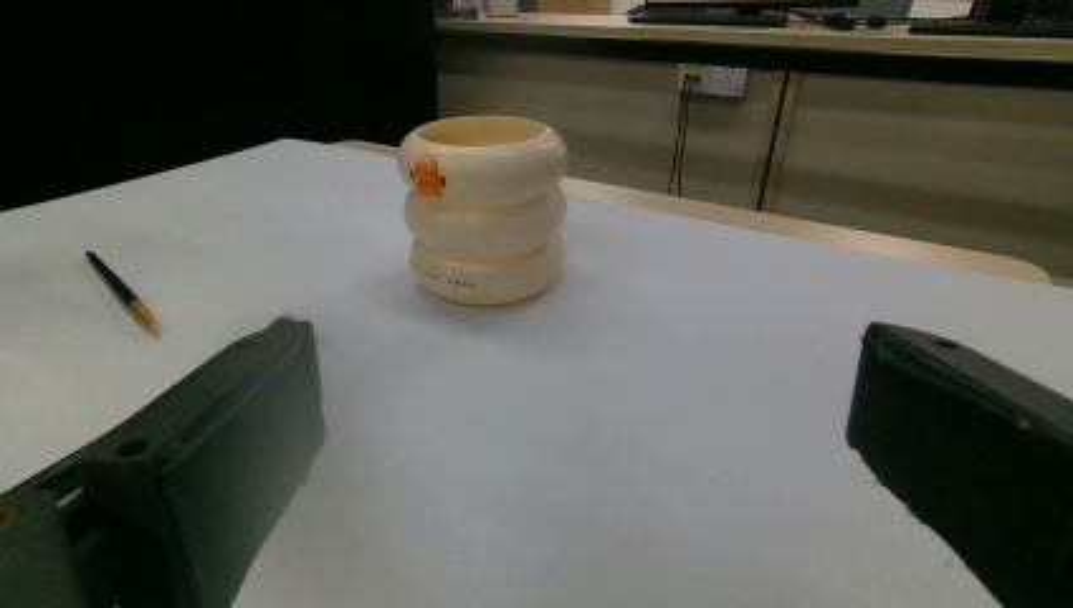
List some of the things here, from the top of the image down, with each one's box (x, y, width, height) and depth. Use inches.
- black keyboard: [909, 18, 164, 20]; 51.9 in
- white power outlet: [676, 63, 71, 33]; 55.9 in
- cream ribbed cup: [397, 117, 170, 187]; 12.0 in
- black pen: [86, 251, 73, 86]; 13.7 in

